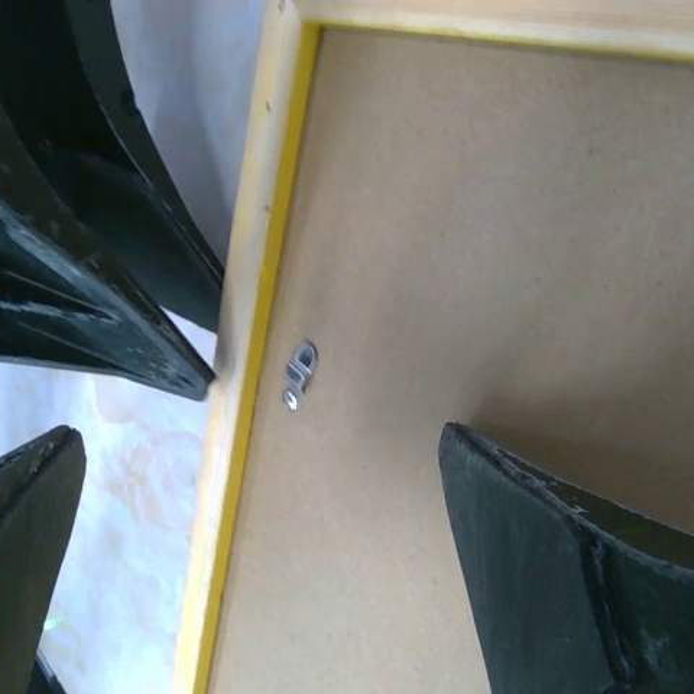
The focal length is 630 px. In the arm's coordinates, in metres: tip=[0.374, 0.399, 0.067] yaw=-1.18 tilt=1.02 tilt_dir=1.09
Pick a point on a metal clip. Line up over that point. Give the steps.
Metal clip: at (301, 367)
Spot straight below the gripper: (356, 412)
Error right in the picture ≈ -0.020 m
Error up in the picture ≈ 0.009 m
Picture right, in the arm's axes = (cos(yaw), sin(yaw)) = (cos(-1.18), sin(-1.18)) = (0.381, -0.925)
Picture up, in the arm's axes = (-sin(yaw), cos(yaw)) = (0.925, 0.381)
Move = error right × picture right + error up × picture up = -0.020 × (0.381, -0.925) + 0.009 × (0.925, 0.381) = (0.001, 0.022) m
Target = tip + move = (0.374, 0.399) + (0.001, 0.022) = (0.375, 0.421) m
Length of the move = √(0.001² + 0.022²) = 0.022 m
Lined up before moving (within 0.02 m)? 0.022 ≥ 0.02, so no
